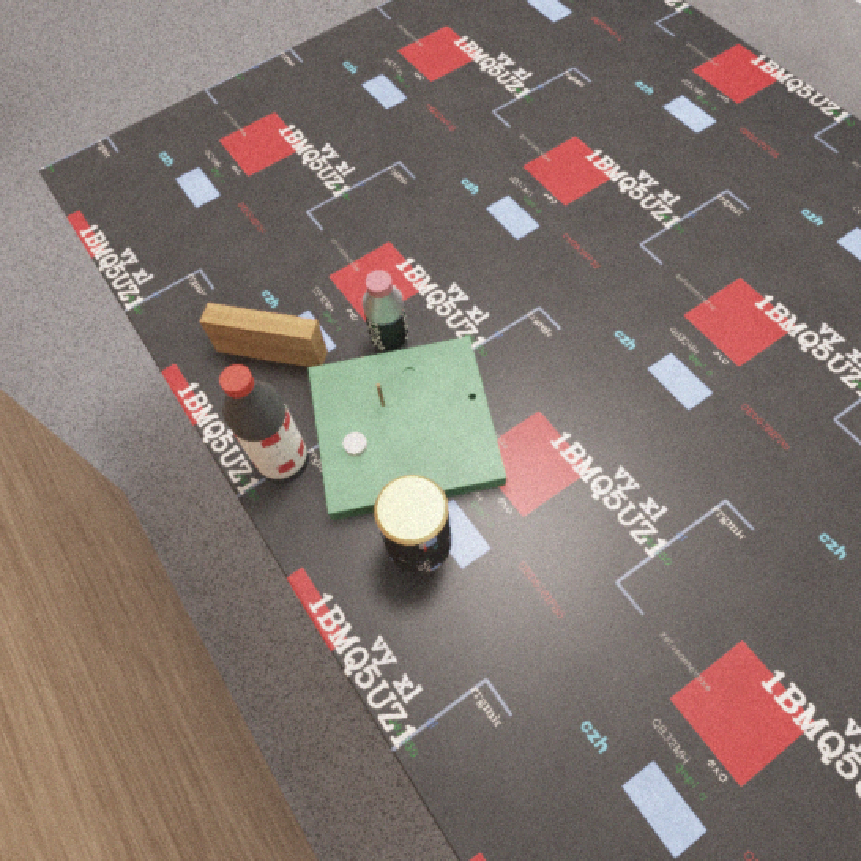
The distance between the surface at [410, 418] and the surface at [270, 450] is 0.173 metres.
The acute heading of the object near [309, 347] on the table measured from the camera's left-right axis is 13°.
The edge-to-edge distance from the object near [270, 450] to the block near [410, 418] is 0.016 metres.
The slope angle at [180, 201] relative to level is 0°.
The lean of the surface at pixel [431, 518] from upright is 89°.
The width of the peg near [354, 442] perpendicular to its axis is 0.027 metres.
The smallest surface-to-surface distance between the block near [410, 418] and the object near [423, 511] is 0.010 metres.
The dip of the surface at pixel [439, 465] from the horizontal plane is 0°.
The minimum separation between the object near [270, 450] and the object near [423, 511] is 0.128 metres.
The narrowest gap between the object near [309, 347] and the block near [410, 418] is 0.009 metres.
